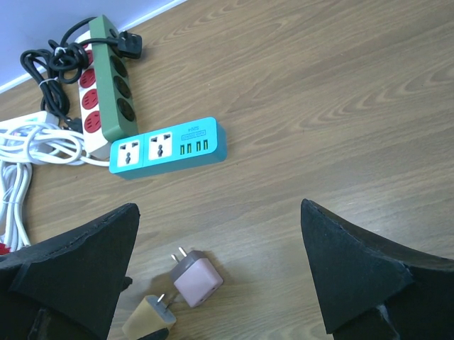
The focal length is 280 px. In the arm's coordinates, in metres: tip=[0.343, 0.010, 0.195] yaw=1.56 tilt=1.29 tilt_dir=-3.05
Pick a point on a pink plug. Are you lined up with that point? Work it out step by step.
Pink plug: pixel (196, 280)
Spot straight below the gripper: (281, 248)
Gap right in the image ≈ -0.087 m
Gap up in the image ≈ -0.031 m
Image right, in the arm's axes = (cos(yaw), sin(yaw)) = (cos(1.56), sin(1.56)) = (0.011, 1.000)
Image up, in the arm's axes = (-sin(yaw), cos(yaw)) = (-1.000, 0.011)
Move = gap right * image right + gap up * image up = -0.087 * (0.011, 1.000) + (-0.031) * (-1.000, 0.011) = (0.030, -0.087) m
Goal = tip + move = (0.343, 0.010) + (0.030, -0.087) = (0.373, -0.077) m
Distance to move = sqrt(0.030^2 + (-0.087)^2) = 0.092 m
Lined up (within 0.02 m)? 0.092 >= 0.02, so no
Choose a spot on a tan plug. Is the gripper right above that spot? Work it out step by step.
Tan plug: pixel (148, 317)
Spot straight below the gripper: (281, 248)
Gap right in the image ≈ -0.146 m
Gap up in the image ≈ -0.068 m
Image right, in the arm's axes = (cos(yaw), sin(yaw)) = (cos(1.56), sin(1.56)) = (0.011, 1.000)
Image up, in the arm's axes = (-sin(yaw), cos(yaw)) = (-1.000, 0.011)
Move = gap right * image right + gap up * image up = -0.146 * (0.011, 1.000) + (-0.068) * (-1.000, 0.011) = (0.066, -0.147) m
Goal = tip + move = (0.343, 0.010) + (0.066, -0.147) = (0.409, -0.137) m
Distance to move = sqrt(0.066^2 + (-0.147)^2) = 0.161 m
Lined up (within 0.02 m)? 0.161 >= 0.02, so no
